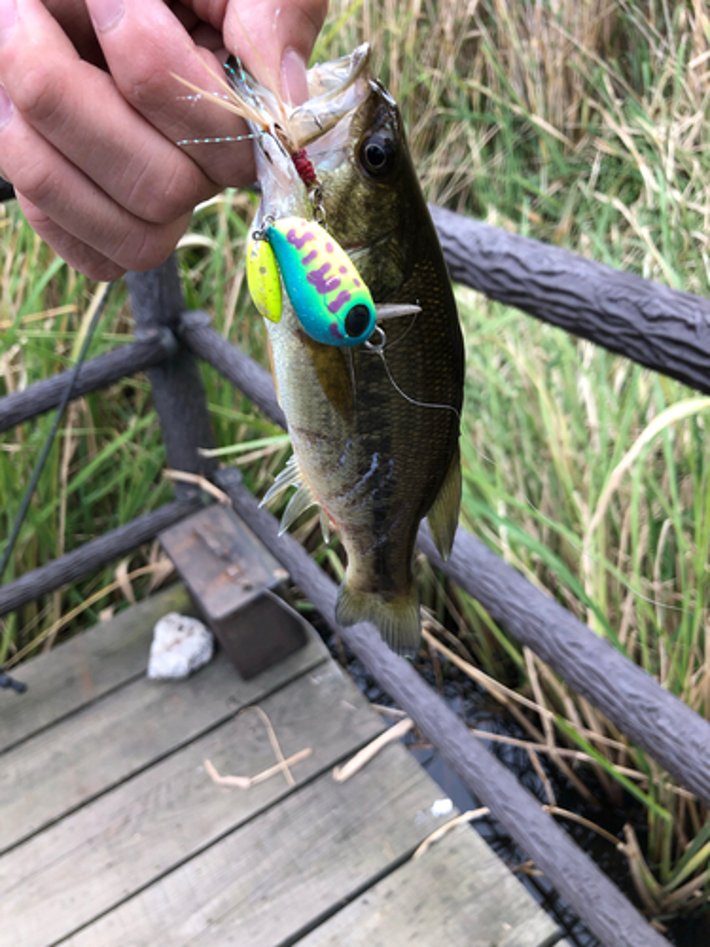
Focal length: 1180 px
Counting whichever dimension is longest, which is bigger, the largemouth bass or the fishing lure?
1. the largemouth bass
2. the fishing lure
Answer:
1.
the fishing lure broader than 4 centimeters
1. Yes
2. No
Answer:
2.
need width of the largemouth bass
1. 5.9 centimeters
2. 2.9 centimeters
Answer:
1.
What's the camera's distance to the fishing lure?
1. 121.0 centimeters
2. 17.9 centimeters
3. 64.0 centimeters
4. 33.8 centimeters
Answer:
4.
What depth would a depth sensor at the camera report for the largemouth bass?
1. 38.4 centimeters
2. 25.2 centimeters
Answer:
1.
